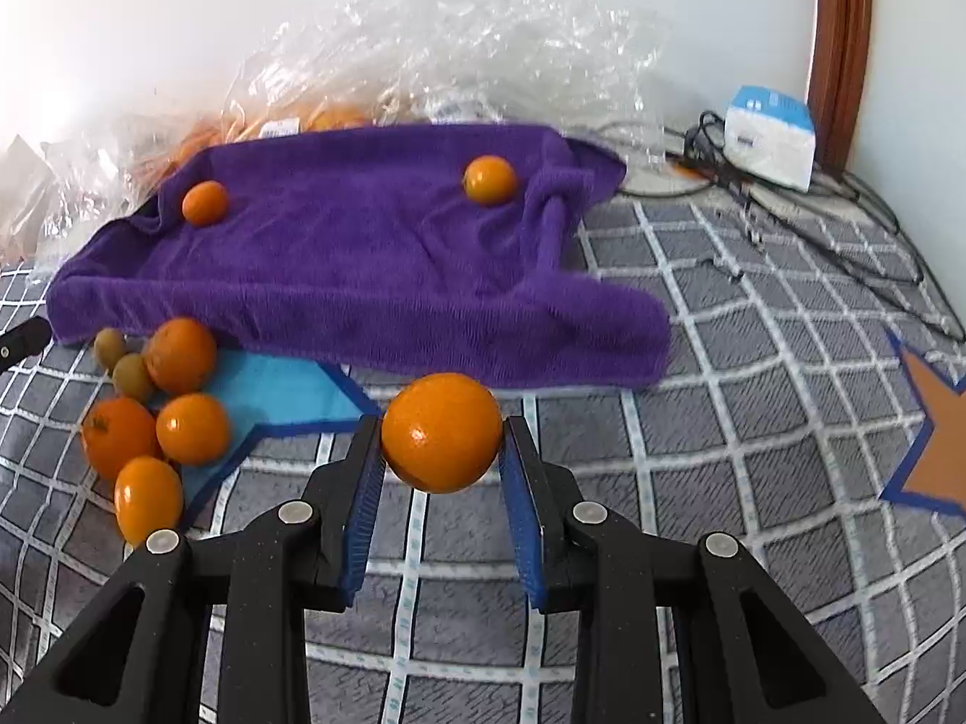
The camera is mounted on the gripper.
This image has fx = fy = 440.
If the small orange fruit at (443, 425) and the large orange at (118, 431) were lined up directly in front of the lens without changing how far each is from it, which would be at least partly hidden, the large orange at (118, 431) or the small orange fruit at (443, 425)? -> the large orange
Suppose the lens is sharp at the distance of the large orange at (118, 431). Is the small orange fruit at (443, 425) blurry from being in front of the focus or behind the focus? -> in front of the focus
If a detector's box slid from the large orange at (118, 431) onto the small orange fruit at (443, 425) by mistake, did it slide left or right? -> right
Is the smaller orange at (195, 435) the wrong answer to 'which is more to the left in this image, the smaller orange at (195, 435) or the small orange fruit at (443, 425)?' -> no
